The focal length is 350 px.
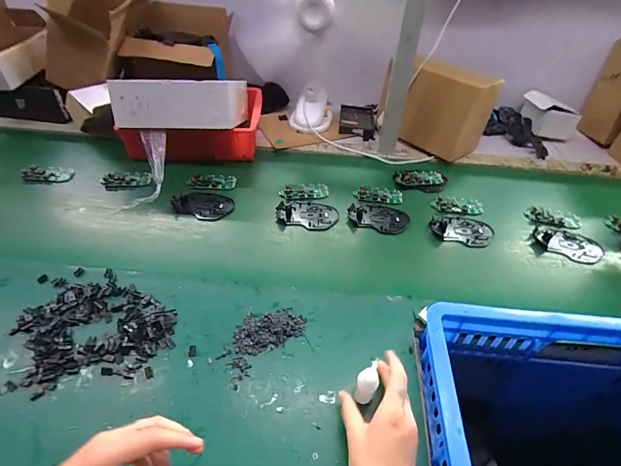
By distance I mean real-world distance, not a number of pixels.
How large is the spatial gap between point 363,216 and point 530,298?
31.2cm

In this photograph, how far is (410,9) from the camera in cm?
62.0

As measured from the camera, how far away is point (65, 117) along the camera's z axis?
0.880 m

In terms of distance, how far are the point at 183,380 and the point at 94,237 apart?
34.6 centimetres

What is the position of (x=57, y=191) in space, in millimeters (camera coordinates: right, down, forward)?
(-498, -81, 696)

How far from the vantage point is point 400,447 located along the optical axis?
0.332 m

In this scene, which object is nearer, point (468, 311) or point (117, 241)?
point (468, 311)

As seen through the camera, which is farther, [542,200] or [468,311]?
[542,200]

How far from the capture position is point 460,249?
631 mm

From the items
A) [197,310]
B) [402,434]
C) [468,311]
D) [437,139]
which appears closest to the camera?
[402,434]

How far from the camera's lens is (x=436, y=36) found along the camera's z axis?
0.714 m

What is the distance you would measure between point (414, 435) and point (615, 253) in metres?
0.557

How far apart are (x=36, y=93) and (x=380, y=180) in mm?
846

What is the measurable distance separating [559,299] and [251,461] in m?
0.536

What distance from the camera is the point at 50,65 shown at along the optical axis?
888mm

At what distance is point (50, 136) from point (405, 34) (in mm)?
845

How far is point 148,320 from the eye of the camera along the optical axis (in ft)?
1.602

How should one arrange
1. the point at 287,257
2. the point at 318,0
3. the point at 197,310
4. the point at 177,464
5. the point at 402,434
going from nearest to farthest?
the point at 402,434 < the point at 177,464 < the point at 197,310 < the point at 287,257 < the point at 318,0

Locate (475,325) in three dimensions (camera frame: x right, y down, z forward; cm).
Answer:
(21.9, 12.3, 46.9)

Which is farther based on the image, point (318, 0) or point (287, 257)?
point (318, 0)

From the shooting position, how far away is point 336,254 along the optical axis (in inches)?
24.24

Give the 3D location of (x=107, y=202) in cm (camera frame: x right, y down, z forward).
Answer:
(-39.2, -5.8, 68.2)

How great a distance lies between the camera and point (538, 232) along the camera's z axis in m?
0.667
